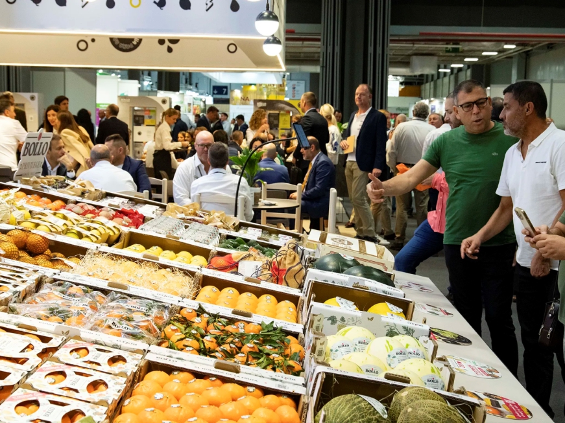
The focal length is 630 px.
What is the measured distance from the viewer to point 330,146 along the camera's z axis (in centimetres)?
927

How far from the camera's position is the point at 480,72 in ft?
78.3

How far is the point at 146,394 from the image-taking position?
5.82 feet

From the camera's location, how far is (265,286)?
2902 millimetres

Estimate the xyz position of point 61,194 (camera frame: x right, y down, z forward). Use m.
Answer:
(-1.65, -0.13, 4.69)

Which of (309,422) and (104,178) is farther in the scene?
(104,178)

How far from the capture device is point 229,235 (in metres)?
4.03

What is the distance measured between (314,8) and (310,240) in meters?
11.2

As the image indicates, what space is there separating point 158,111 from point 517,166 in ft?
39.5

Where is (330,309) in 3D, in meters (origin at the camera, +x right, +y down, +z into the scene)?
(0.18, 0.37, 2.40)

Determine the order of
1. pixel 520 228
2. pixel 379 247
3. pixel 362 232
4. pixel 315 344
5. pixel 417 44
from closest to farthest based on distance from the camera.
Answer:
1. pixel 315 344
2. pixel 520 228
3. pixel 379 247
4. pixel 362 232
5. pixel 417 44

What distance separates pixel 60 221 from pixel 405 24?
11.9 meters

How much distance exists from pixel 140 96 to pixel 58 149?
7.95 m

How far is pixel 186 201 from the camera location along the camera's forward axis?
5.99 m

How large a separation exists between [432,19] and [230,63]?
9348 mm

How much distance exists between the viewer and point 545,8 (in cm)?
1403

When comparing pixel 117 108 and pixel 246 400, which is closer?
pixel 246 400

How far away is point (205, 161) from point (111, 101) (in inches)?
504

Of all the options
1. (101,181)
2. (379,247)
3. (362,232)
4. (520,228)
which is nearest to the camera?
(520,228)

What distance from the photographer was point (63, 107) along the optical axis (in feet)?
30.2

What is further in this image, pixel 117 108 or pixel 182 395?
pixel 117 108

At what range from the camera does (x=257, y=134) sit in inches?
417

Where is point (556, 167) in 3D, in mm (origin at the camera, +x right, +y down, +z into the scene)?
(1295, -209, 3012)
